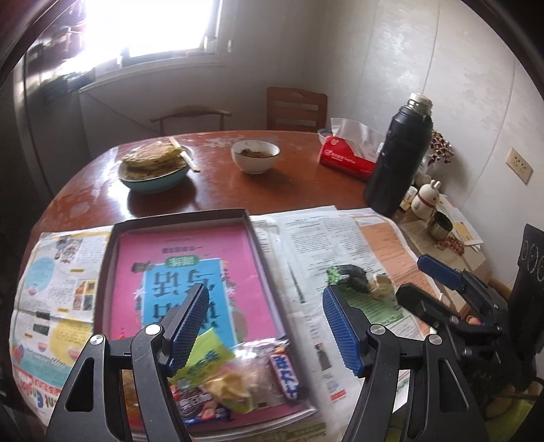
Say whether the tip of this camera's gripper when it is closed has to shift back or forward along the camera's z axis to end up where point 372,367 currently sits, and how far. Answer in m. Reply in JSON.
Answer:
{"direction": "back", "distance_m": 0.075}

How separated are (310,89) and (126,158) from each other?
1358mm

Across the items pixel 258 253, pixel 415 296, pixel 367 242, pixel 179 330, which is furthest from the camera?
pixel 367 242

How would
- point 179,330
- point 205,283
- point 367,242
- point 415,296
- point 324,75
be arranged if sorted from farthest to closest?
point 324,75, point 367,242, point 205,283, point 415,296, point 179,330

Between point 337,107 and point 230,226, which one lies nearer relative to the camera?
point 230,226

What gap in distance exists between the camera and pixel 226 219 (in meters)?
0.34

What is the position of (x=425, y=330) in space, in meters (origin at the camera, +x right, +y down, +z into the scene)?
(0.263, 0.164, 0.248)

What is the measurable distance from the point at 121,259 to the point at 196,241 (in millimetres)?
125

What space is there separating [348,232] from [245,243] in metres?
0.20

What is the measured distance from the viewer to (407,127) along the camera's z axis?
31.1 cm

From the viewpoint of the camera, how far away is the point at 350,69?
0.87 meters

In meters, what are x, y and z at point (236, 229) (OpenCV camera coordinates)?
(-0.051, -0.005, 0.336)

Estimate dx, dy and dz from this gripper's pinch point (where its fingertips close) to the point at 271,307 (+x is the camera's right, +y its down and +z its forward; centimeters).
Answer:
(0.5, 5.9, 12.1)

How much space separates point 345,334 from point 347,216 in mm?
371

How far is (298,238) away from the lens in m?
0.36

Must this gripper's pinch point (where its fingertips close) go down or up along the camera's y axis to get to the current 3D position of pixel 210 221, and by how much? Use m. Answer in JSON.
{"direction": "up", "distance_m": 0.053}

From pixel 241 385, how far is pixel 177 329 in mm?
117

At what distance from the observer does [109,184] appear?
410 mm

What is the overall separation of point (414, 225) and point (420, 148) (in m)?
0.21

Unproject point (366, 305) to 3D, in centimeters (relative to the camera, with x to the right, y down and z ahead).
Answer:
(14.9, 11.0, 28.0)

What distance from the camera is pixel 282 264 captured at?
31.8 cm

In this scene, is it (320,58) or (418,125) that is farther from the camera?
(320,58)

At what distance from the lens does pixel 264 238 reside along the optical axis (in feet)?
1.15

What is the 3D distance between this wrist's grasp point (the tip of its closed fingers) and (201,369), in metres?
0.10

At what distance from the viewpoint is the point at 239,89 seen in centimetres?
108.4

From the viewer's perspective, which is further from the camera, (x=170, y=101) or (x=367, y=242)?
(x=170, y=101)

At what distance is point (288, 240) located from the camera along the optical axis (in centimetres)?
35.5
